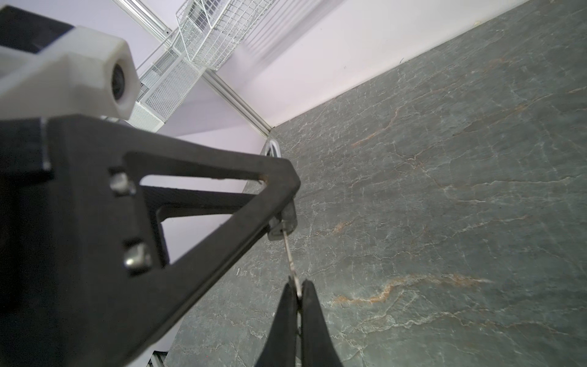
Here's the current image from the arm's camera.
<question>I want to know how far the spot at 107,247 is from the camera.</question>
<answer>5.1 centimetres from the camera.</answer>
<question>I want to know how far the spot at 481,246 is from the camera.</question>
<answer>20.9 centimetres from the camera.</answer>
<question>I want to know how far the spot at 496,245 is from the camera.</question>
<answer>20.2 centimetres from the camera.</answer>
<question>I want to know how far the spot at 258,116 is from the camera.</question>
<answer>81.2 centimetres from the camera.</answer>
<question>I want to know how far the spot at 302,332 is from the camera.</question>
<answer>6.7 centimetres from the camera.</answer>
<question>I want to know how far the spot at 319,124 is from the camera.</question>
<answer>56.2 centimetres from the camera.</answer>
